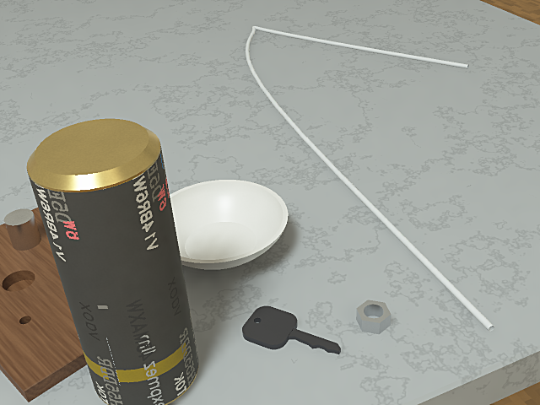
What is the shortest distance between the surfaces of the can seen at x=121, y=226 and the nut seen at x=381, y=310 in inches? 3.4 in
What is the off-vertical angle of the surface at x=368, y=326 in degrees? 1°
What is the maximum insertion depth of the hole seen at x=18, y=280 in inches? 0.3 in
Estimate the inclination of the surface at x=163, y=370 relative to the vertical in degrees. 0°
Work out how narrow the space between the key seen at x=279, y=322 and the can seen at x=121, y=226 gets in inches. 1.1 in
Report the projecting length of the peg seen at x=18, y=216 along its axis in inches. 0.8 in
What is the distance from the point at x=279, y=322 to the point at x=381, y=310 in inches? 2.2 in
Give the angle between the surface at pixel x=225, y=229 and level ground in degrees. 0°
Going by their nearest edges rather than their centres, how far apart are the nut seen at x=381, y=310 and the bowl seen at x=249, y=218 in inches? 2.4 in
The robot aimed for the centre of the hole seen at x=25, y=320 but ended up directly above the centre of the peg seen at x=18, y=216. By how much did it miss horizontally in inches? 2.9 in
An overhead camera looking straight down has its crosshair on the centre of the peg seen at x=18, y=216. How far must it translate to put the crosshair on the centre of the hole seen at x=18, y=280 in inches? 1.5 in
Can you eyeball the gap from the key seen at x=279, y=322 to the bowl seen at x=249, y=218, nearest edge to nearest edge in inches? 1.1 in
